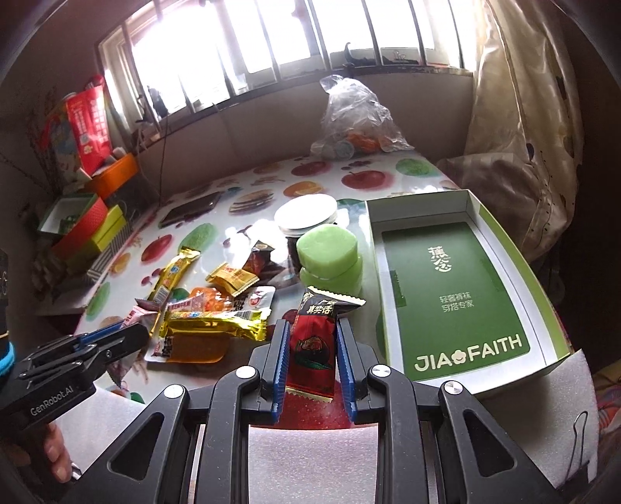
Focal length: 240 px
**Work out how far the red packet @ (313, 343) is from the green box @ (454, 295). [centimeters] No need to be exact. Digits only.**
16

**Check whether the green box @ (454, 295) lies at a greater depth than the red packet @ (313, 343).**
Yes.

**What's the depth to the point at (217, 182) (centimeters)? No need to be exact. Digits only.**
63

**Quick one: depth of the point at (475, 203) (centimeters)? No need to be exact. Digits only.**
24

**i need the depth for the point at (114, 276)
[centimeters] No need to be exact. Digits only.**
39

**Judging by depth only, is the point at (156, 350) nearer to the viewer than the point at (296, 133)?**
Yes.

